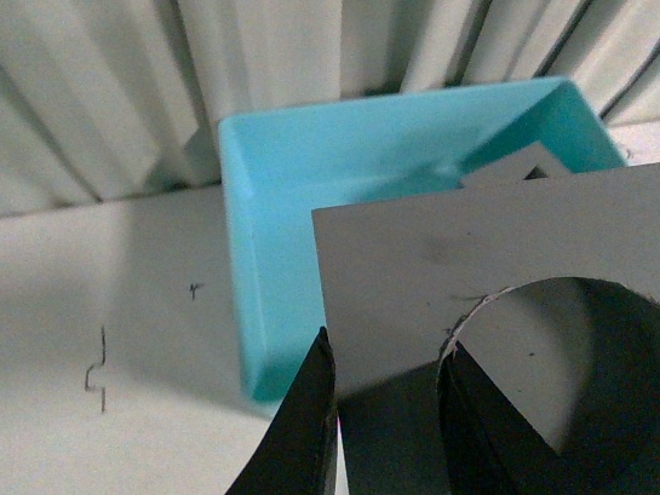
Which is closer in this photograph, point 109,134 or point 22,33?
point 22,33

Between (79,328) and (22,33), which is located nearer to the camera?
(22,33)

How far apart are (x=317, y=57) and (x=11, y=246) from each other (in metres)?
0.327

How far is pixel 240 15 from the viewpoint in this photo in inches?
11.80

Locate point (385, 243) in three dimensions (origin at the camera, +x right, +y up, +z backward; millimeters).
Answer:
(11, 1, -97)

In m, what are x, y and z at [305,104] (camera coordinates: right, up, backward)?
(-0.020, 0.118, -0.395)

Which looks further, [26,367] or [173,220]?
[173,220]

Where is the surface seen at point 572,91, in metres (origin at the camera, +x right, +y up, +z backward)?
(0.212, 0.137, -0.417)

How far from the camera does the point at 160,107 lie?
1.207 feet

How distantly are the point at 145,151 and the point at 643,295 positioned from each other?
15.53 inches

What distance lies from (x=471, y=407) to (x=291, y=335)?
328 mm

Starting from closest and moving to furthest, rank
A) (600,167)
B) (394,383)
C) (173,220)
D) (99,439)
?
(394,383) → (99,439) → (600,167) → (173,220)

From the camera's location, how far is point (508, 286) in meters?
0.094

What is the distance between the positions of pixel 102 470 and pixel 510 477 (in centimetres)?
36.4

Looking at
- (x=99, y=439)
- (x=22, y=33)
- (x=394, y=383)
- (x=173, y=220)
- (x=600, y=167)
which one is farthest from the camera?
(x=173, y=220)

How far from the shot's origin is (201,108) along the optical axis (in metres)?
0.380

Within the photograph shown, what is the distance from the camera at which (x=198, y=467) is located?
35.0cm

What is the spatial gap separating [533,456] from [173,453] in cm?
34.3

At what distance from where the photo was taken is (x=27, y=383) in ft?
1.244

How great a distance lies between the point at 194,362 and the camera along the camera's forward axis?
1.276 ft

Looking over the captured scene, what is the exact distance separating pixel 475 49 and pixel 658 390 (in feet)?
1.167

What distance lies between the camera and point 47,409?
1.211 ft

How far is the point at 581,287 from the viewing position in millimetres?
105
